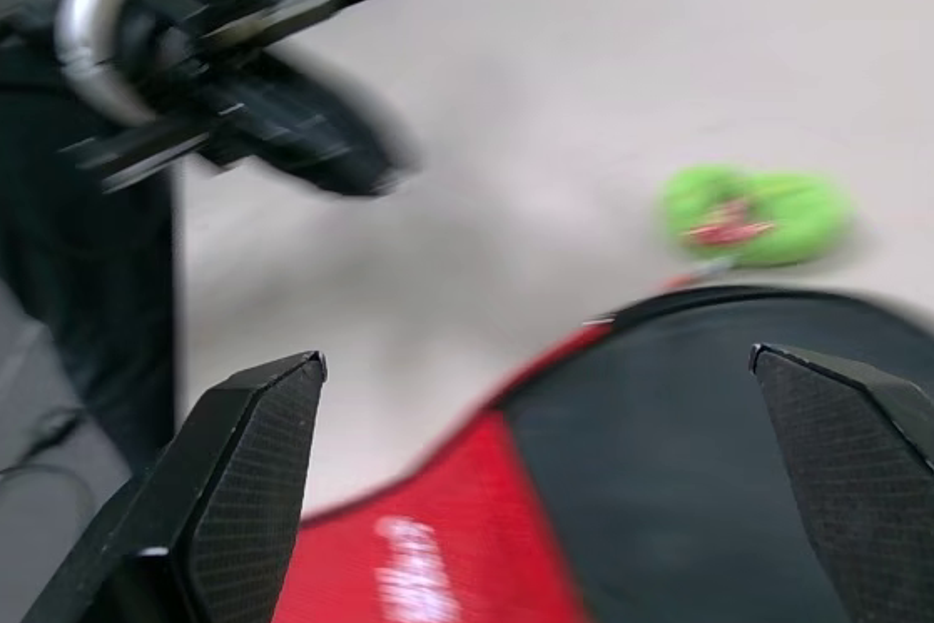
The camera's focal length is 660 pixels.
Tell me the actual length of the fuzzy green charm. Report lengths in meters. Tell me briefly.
Around 0.072 m long.
